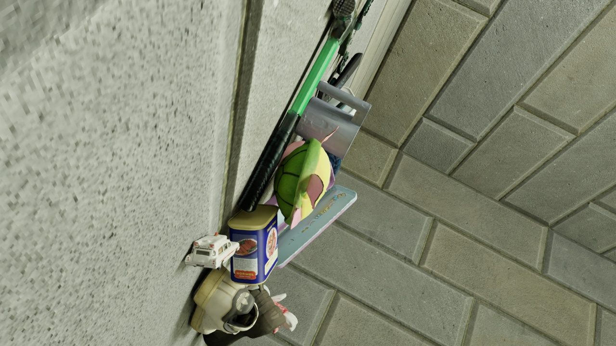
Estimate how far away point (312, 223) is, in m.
0.765
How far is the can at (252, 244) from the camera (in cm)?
67.7
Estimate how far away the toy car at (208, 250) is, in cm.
55.2
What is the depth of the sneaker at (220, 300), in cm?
74.5
